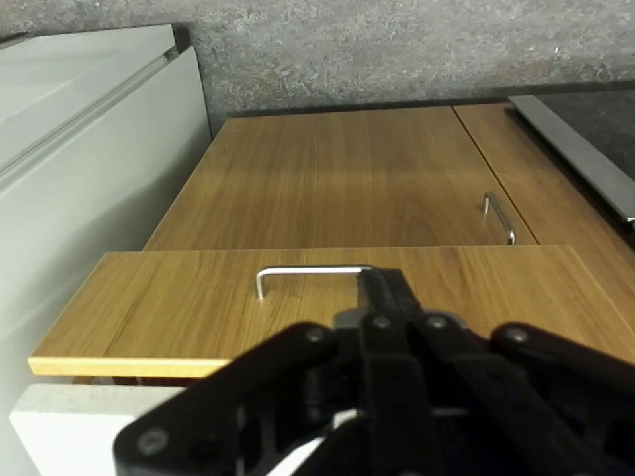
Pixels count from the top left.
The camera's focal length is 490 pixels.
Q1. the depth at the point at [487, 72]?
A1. 1.030m.

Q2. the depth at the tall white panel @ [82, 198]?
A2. 0.575m.

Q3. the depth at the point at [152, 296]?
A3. 0.413m.

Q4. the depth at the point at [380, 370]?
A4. 0.101m.

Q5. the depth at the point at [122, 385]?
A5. 0.374m.

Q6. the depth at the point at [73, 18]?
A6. 1.023m.

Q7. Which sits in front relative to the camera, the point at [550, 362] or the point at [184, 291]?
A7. The point at [550, 362].

